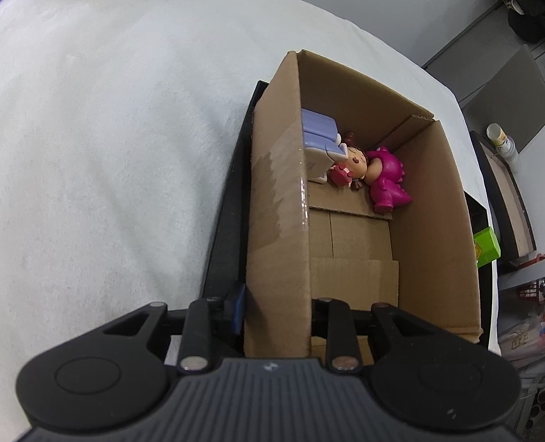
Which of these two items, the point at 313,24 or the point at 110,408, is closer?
the point at 110,408

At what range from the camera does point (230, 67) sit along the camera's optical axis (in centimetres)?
25.7

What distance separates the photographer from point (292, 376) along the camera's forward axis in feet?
0.18

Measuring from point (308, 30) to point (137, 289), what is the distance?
1.455ft

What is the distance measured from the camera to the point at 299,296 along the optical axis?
0.10 metres

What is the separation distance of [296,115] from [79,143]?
182 mm

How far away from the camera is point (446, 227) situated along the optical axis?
18.1 cm

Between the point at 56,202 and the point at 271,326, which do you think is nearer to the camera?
the point at 271,326

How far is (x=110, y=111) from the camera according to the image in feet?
0.62

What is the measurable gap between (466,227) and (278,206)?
15.3cm

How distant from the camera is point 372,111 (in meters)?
0.19

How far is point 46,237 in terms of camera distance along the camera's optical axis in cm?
14.1

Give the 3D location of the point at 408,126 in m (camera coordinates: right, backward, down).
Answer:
(0.122, -0.200, -0.086)

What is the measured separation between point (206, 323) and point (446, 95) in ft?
2.35

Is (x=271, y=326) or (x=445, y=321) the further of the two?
(x=445, y=321)

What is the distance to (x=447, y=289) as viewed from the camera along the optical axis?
16.8cm

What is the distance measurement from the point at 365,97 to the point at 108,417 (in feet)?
0.75

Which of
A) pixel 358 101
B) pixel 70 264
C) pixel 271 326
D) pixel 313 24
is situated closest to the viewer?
pixel 271 326

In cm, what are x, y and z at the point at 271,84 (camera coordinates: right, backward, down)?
(-0.1, -17.0, -9.9)

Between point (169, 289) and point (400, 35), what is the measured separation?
5.578 ft

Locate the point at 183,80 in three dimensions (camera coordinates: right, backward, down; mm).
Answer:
(-91, -227, -145)

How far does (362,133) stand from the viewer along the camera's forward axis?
0.22 metres

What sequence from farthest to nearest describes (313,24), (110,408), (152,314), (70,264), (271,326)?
(313,24) > (70,264) > (271,326) > (152,314) > (110,408)
